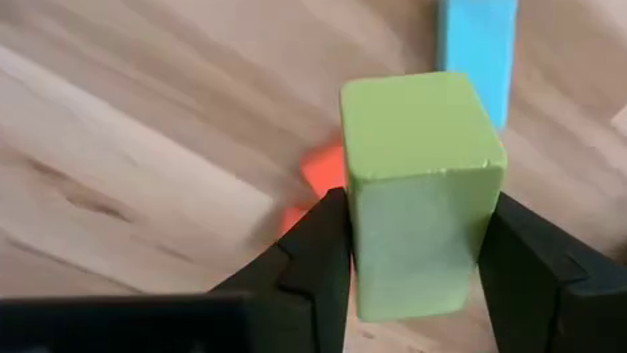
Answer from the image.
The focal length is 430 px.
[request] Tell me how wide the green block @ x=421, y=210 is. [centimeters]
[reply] About 2.9 centimeters.
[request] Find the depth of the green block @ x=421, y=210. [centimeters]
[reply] About 8.4 centimeters.
